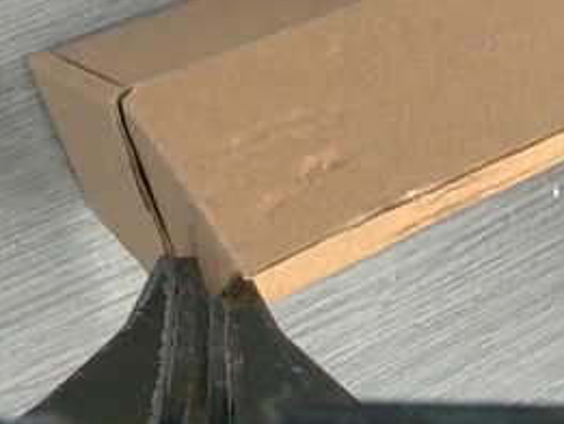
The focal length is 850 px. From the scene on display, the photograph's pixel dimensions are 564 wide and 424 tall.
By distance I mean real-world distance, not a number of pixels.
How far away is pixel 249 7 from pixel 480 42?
0.067 meters

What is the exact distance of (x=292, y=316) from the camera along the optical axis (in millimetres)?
283

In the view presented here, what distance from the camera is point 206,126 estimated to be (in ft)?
0.477

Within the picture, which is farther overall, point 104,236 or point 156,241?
point 104,236

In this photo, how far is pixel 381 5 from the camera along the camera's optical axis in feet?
0.540

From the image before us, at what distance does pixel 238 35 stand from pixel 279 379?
0.316 ft

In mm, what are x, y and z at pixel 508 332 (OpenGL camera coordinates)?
(81, -43, -313)

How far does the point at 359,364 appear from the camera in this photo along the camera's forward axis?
29.3cm

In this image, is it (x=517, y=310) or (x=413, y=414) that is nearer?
(x=413, y=414)

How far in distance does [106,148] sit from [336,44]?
0.179ft

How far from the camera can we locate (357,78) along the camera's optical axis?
0.151 m

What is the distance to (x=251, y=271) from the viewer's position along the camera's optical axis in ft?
0.409

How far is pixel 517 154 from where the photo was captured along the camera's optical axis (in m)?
0.139

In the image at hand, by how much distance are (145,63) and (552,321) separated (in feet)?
0.673

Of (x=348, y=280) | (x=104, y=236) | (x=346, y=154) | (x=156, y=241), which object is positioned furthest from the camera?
(x=348, y=280)

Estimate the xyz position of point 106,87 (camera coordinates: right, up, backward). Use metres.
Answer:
(-0.035, 0.025, -0.166)

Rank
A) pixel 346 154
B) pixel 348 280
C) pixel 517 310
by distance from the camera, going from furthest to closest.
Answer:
pixel 517 310, pixel 348 280, pixel 346 154

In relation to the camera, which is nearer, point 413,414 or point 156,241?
point 413,414

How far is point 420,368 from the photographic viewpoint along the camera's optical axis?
302 mm

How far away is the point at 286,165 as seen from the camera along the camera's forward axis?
138 millimetres

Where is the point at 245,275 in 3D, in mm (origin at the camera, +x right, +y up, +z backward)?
(-5, -9, -124)

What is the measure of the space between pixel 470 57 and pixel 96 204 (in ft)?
0.378
